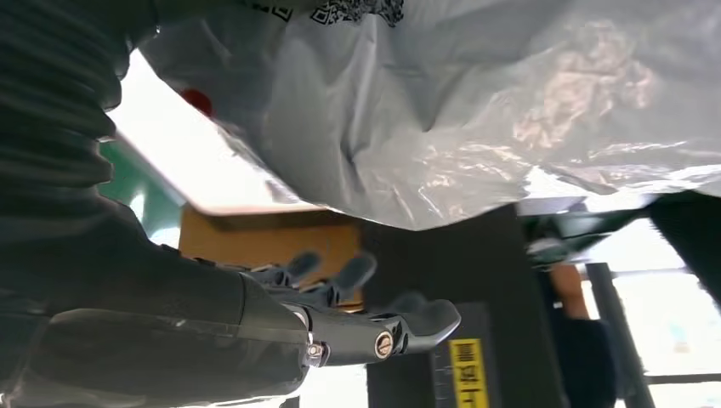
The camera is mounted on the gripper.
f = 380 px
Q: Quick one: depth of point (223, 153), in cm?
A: 23.9 centimetres
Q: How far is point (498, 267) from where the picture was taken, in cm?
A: 32.2 centimetres
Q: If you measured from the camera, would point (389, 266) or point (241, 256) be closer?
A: point (389, 266)
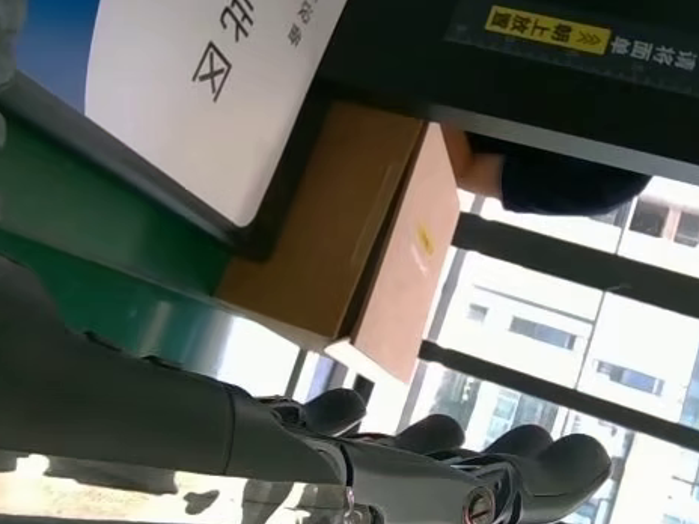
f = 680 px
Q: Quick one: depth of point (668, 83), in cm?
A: 44.5 centimetres
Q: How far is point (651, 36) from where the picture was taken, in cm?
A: 45.7 centimetres
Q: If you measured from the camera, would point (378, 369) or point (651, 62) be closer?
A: point (651, 62)
